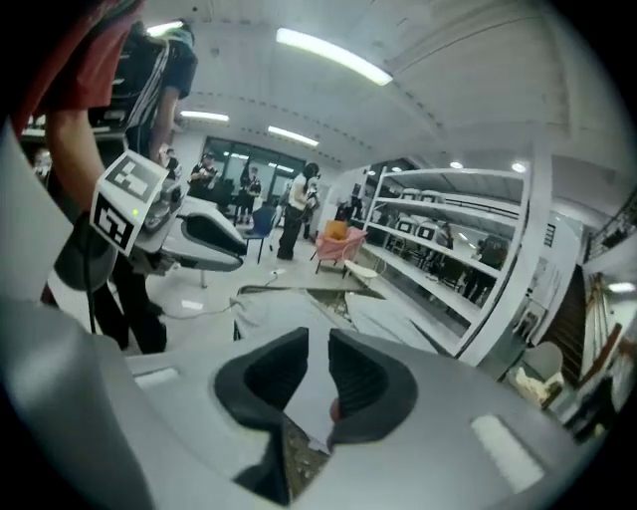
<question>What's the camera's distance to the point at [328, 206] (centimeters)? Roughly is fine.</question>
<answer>Its depth is about 511 cm.</answer>
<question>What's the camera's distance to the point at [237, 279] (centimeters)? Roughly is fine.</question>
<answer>Its depth is about 160 cm.</answer>
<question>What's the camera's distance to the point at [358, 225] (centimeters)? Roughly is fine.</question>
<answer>Its depth is about 553 cm.</answer>
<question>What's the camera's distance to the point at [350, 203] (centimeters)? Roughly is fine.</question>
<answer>Its depth is about 541 cm.</answer>
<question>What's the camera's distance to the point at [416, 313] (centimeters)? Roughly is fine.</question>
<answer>Its depth is about 166 cm.</answer>
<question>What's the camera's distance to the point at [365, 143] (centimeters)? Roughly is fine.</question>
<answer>Its depth is about 304 cm.</answer>
